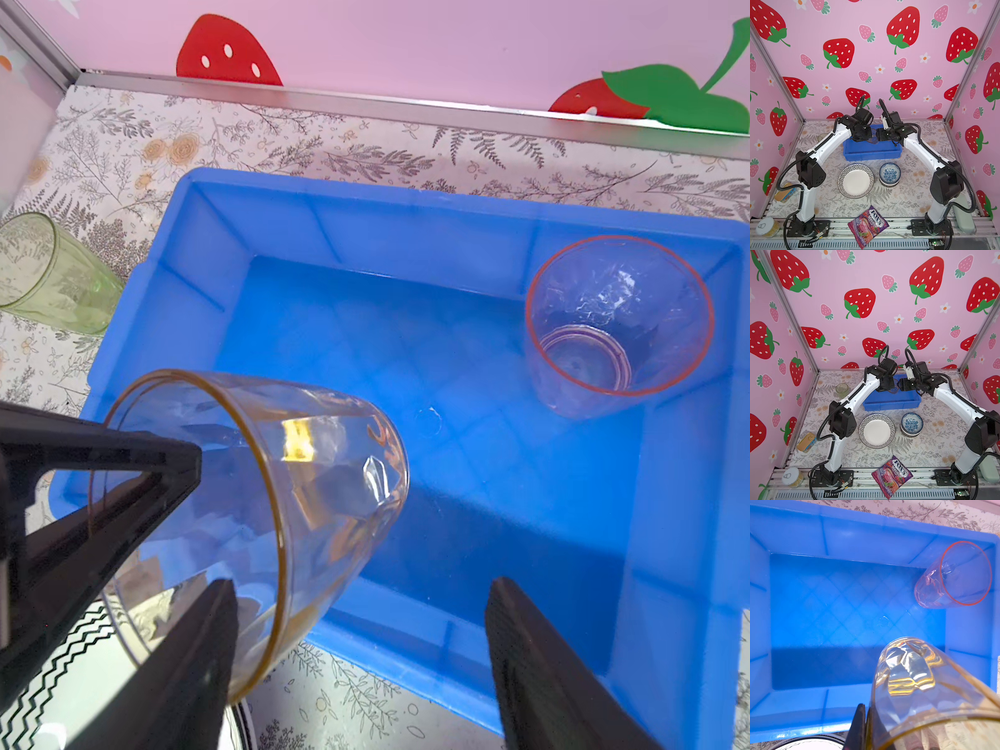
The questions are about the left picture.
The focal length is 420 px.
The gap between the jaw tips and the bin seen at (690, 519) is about 19.0cm.
